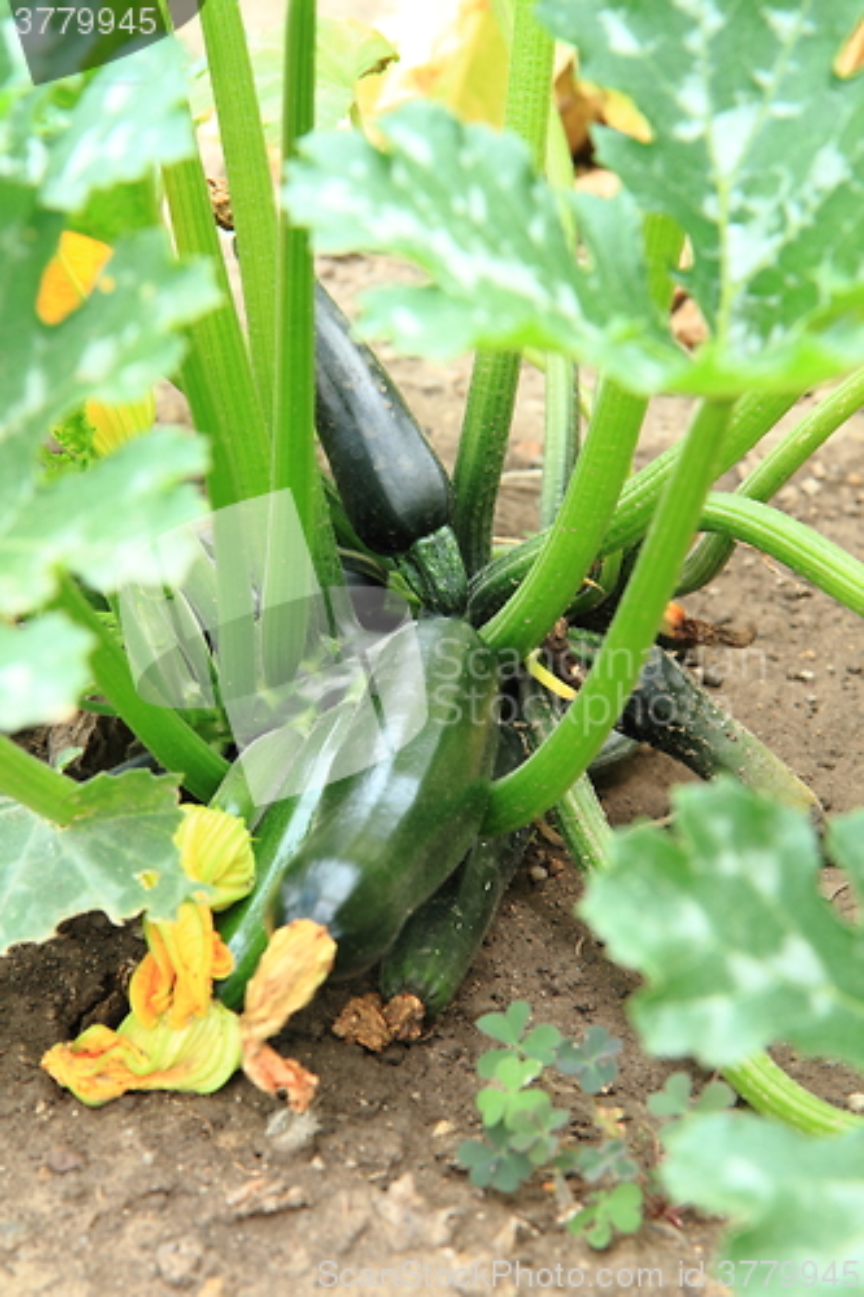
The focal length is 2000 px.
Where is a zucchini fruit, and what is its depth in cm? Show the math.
Location: (400, 808)
Endpoints: (336, 974), (483, 644)
Apparent size = √((483 − 336)² + (974 − 644)²) = 361 px
Actual size ≈ 15.6 cm
Depth = focal length × actual size / apparent size = 2000 × 15.6 / 361 = 86.4 cm
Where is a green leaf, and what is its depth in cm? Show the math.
Location: (483, 245)
Endpoints: (302, 151), (686, 359)
Apparent size = √((686 − 302)² + (359 − 151)²) = 437 px
Actual size ≈ 15.5 cm
Depth = focal length × actual size / apparent size = 2000 × 15.5 / 437 = 70.9 cm
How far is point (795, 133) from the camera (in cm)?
76.3
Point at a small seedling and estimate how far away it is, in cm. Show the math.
Location: (543, 1121)
Endpoints: (481, 1059), (642, 1189)
Apparent size = √((642 − 481)² + (1189 − 1059)²) = 207 px
Actual size ≈ 8.5 cm
Depth = focal length × actual size / apparent size = 2000 × 8.5 / 207 = 82.1 cm
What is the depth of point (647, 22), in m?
0.769
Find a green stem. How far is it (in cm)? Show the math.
Location: (582, 494)
Endpoints: (520, 654), (675, 229)
Apparent size = √((675 − 520)² + (654 − 229)²) = 452 px
Actual size ≈ 20.3 cm
Depth = focal length × actual size / apparent size = 2000 × 20.3 / 452 = 89.8 cm
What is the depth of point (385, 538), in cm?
102.7
